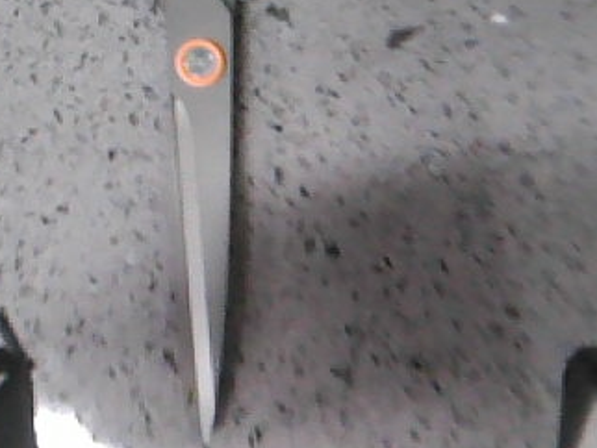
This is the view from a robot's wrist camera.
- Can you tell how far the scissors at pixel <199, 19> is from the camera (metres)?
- 0.206 metres
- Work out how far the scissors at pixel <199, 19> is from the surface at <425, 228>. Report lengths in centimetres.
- 7.2 centimetres
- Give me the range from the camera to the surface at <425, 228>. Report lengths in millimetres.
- 214 millimetres
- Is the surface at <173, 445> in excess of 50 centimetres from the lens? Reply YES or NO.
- NO
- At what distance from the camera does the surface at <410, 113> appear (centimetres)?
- 21.5 centimetres
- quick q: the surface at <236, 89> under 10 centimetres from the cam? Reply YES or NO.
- NO
